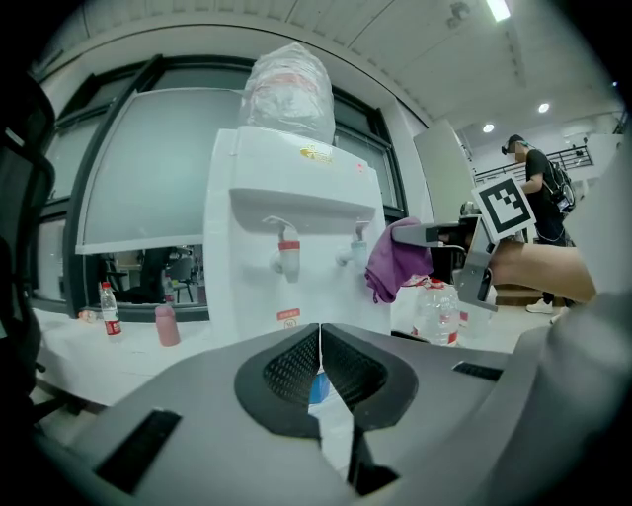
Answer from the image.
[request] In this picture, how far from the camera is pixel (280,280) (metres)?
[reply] 0.204 m.
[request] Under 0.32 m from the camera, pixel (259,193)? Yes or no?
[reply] Yes.
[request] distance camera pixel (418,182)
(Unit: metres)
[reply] 1.215 m.
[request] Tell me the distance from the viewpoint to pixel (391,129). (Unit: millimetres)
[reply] 1369 mm.
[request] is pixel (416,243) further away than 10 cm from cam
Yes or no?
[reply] Yes.
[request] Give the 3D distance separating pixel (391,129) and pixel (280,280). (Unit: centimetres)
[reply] 211.4 cm.
